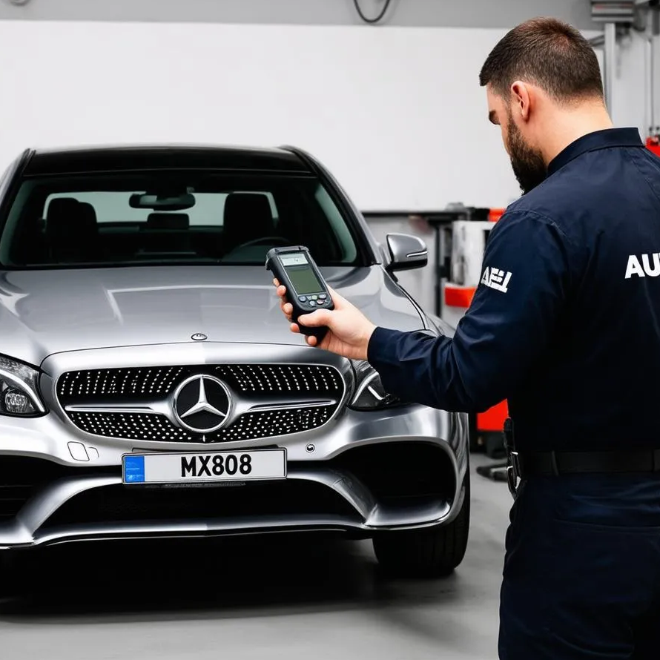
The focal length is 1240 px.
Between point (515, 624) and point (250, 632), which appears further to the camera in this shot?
point (250, 632)

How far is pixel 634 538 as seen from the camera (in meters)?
1.72

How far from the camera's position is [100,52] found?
320 inches

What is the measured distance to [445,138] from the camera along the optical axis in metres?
8.67

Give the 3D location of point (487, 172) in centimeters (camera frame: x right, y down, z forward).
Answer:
(111, -111, 875)

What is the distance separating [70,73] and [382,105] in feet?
6.96

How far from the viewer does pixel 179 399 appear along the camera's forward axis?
3301 millimetres

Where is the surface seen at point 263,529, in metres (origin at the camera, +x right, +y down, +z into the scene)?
(-0.18, 0.54, 3.36)

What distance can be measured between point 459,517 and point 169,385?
1022 mm

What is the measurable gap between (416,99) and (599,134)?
696 centimetres

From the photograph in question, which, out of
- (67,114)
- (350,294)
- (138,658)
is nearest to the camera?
(138,658)

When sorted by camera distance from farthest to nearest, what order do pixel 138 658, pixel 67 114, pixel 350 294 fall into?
pixel 67 114, pixel 350 294, pixel 138 658

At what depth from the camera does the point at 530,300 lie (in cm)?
165

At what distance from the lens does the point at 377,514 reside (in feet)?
11.2

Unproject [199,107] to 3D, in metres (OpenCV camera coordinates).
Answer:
(-0.88, -1.50, 8.31)

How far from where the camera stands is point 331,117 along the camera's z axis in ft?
27.9

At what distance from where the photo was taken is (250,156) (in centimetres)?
467

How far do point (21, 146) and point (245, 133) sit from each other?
1481 mm

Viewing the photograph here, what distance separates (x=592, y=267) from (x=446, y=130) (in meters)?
7.12

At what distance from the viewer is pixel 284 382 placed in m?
3.38

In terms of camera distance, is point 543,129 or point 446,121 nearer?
point 543,129

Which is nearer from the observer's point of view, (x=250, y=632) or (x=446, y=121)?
(x=250, y=632)

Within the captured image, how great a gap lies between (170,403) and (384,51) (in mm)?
5699
